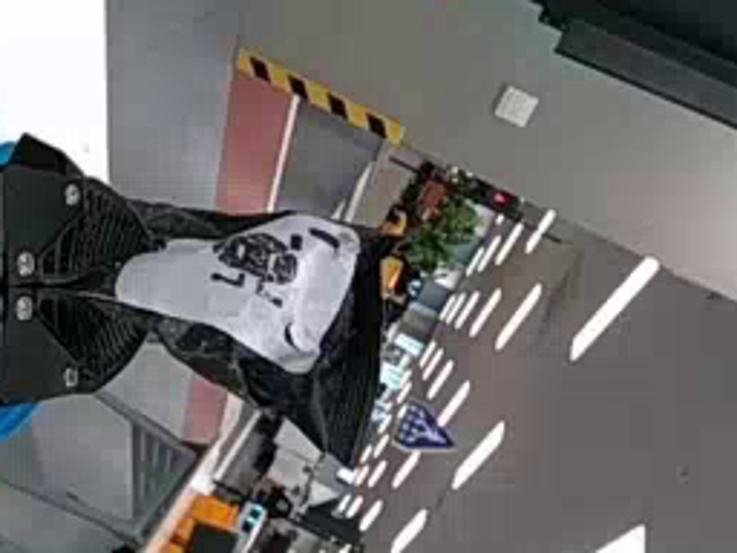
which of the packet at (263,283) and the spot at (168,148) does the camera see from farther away spot at (168,148)
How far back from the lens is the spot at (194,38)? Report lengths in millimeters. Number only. 2284
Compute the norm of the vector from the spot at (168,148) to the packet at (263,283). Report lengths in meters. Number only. 2.468
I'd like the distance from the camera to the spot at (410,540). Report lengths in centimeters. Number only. 647.1
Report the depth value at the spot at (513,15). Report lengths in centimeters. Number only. 221.0
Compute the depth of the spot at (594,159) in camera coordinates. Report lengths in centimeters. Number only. 242.8
